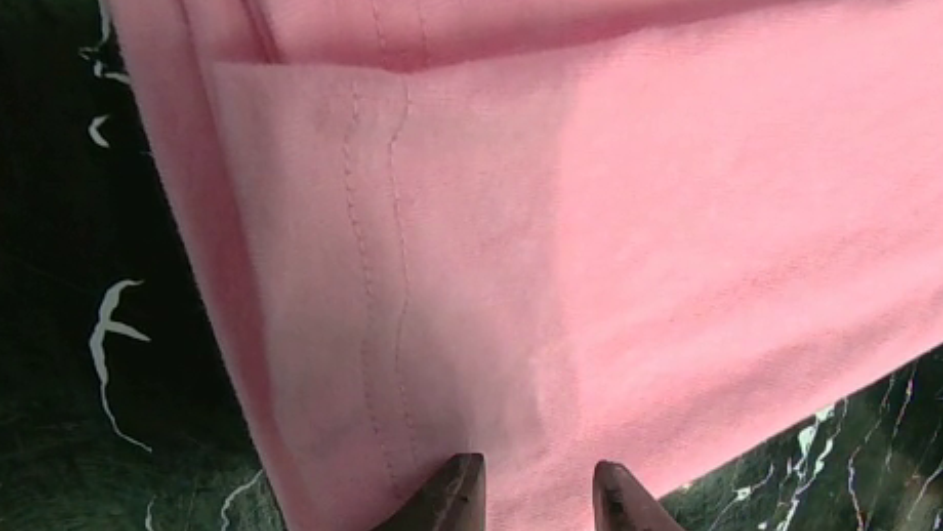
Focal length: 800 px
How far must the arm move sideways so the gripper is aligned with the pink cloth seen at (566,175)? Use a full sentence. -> The arm's lateral step to align the jaws with the pink cloth is 0.5 centimetres right.
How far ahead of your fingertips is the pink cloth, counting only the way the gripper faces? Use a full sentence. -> Measured along the approach axis, the fingertips are short of the pink cloth by 2.4 centimetres.
